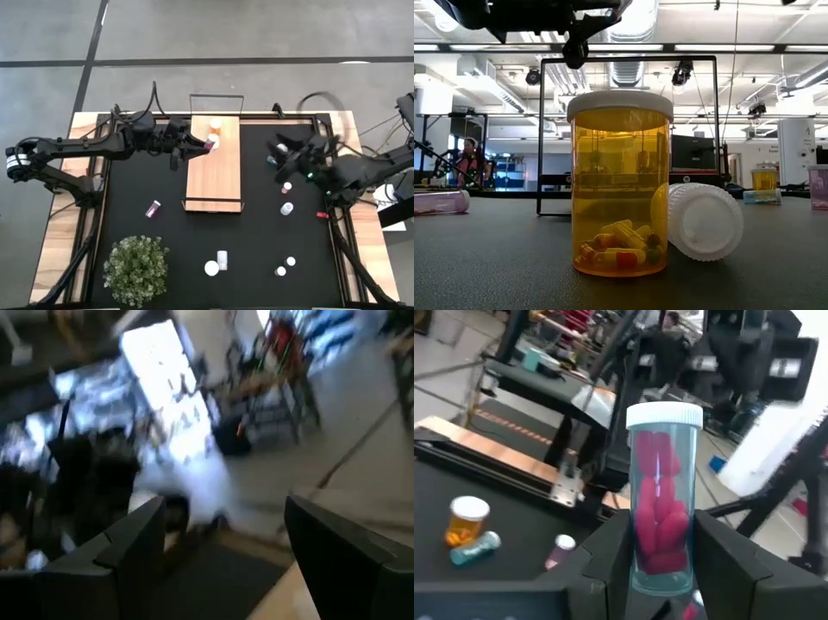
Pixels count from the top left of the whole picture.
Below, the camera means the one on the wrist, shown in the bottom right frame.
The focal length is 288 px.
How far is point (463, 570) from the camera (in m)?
0.395
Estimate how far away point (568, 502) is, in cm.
62.1
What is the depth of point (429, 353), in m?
3.192
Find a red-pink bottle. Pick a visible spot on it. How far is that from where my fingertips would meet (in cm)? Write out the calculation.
Where the fingertips would meet: at (661, 522), depth ≈ 11.0 cm
Red-pink bottle: at (660, 501), depth ≈ 9.4 cm
Ahead = object depth - fingertip depth = 9.4 - 11.0 = -1.6 cm
Right of the fingertips ≈ -0.2 cm
Down from the fingertips ≈ -0.9 cm
Distance = √(ahead² + right² + down²) = √((-1.6)² + (-0.2)² + (-0.9)²) = 1.8 cm
